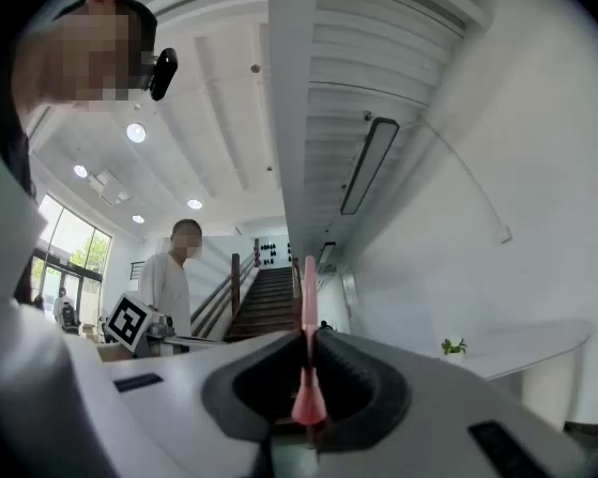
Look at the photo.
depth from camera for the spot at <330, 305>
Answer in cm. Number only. 565
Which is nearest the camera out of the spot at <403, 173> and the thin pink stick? thin pink stick
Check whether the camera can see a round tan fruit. no
